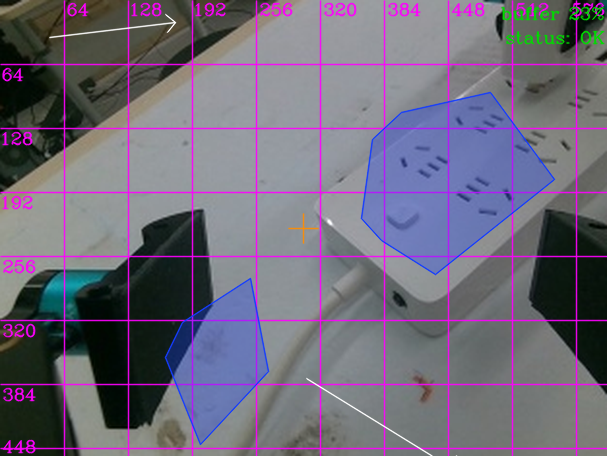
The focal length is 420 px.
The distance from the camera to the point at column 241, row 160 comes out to 0.313m.
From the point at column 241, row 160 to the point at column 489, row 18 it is 0.240m.
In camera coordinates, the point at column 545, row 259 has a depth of 0.098m.
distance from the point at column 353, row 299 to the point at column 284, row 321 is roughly 0.037m
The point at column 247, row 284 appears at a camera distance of 0.236m.
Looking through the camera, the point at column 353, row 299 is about 0.208m away.
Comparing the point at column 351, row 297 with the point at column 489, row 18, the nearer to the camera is the point at column 351, row 297.
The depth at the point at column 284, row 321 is 0.213m.
